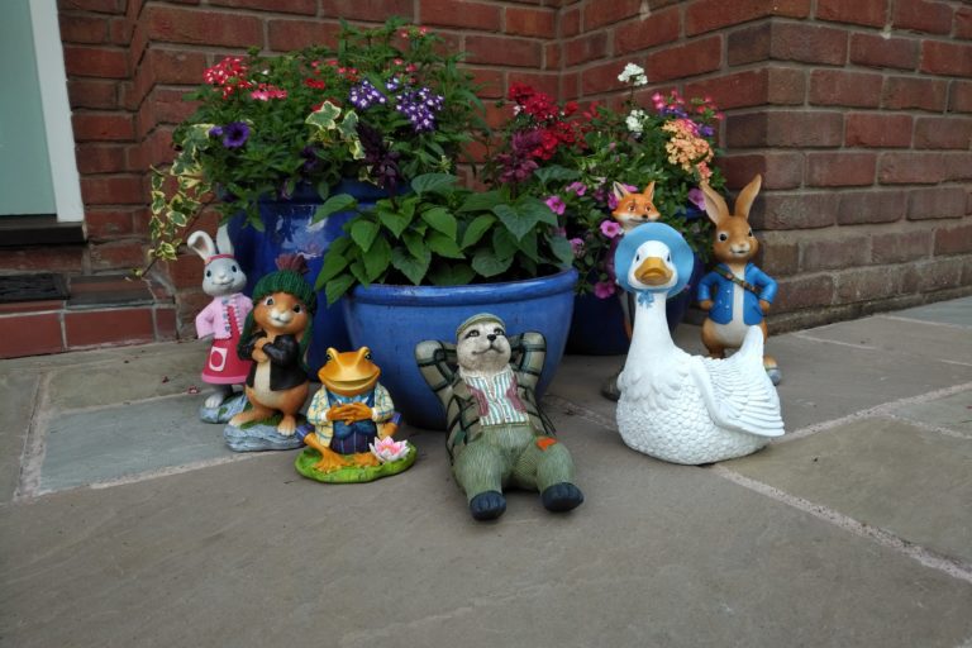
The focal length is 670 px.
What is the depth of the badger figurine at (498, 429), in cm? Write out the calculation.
Opposite edges: (499, 318), (546, 509)
Real span ≈ 20.1 cm
Span in pixels = √((546 - 499)² + (509 - 318)²) = 197 px
Depth = focal length × real span / span in pixels = 670 × 20.1 / 197 = 68.4 cm
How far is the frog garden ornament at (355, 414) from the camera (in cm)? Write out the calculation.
Opposite edges: (361, 347), (361, 482)
Real span ≈ 14.7 cm
Span in pixels = 482 - 347 = 135 px
Depth = focal length × real span / span in pixels = 670 × 14.7 / 135 = 73.0 cm
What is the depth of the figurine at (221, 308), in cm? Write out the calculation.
Opposite edges: (201, 230), (218, 407)
Real span ≈ 23.7 cm
Span in pixels = √((218 - 201)² + (407 - 230)²) = 178 px
Depth = focal length × real span / span in pixels = 670 × 23.7 / 178 = 89.2 cm
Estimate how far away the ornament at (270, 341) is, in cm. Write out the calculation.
Opposite edges: (290, 254), (261, 450)
Real span ≈ 23.9 cm
Span in pixels = √((290 - 261)² + (450 - 254)²) = 198 px
Depth = focal length × real span / span in pixels = 670 × 23.9 / 198 = 80.9 cm
